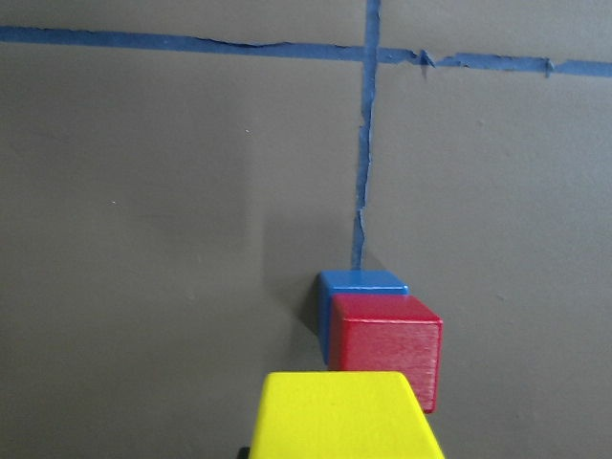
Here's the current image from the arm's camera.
> What depth would a depth sensor at the camera report for point [54, 252]? Round it. Answer in a sentence.
It's roughly 12 inches from the lens.
> What's the z-distance of point [108, 207] from the camera? Round it. Tell me briefly.
Roughly 12 inches.
> I want to know how far point [172, 267] is from the camera. Round it. Answer in a sentence.
I'd estimate 12 inches.
> How much distance separates the camera from point [157, 437]? Round it. Tell me briefly.
13 inches.
> Point [561, 126] — depth? Round it. Answer in a sentence.
The depth is 12 inches.
> Estimate the camera's range to point [361, 136]. Round it. Answer in a sentence.
It's about 12 inches away.
> camera to point [81, 439] distance pls
Round it. Answer in a sentence.
That's 12 inches.
